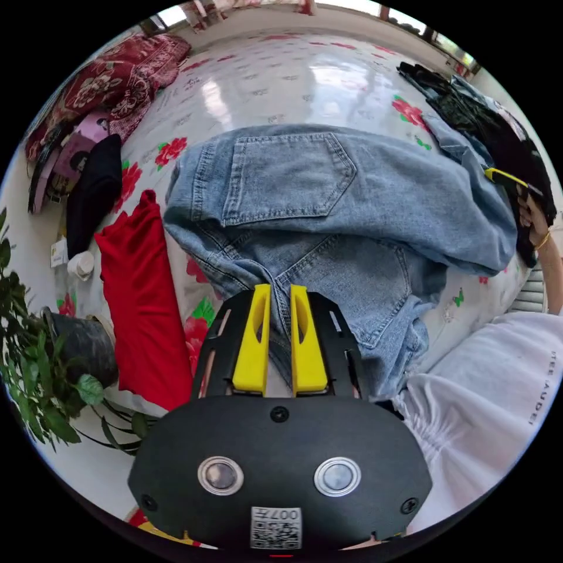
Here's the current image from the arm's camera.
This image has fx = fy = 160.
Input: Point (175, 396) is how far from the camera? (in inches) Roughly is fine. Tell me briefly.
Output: Maybe 7 inches.
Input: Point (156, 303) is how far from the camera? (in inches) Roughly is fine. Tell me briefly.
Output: Maybe 8 inches.
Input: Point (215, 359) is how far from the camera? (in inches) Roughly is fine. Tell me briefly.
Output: Maybe 3 inches.
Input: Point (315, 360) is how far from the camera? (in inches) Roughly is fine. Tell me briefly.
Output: Maybe 3 inches.
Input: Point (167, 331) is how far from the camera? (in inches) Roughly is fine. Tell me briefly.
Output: Maybe 8 inches.
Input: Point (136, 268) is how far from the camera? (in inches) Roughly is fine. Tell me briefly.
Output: Maybe 7 inches.
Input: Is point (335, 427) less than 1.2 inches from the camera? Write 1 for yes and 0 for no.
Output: 0
